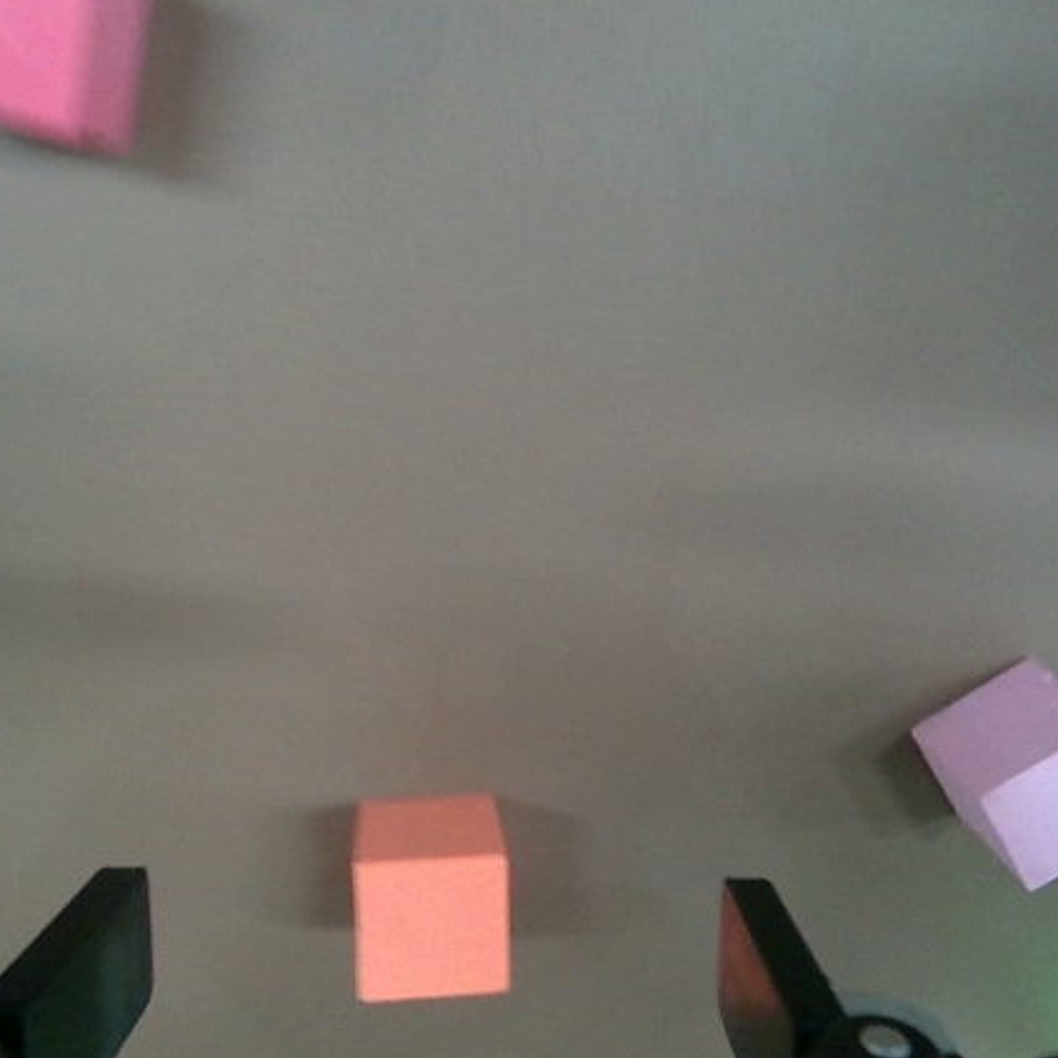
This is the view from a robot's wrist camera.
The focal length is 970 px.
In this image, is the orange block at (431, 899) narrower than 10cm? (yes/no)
Yes
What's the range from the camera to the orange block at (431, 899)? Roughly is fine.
38cm
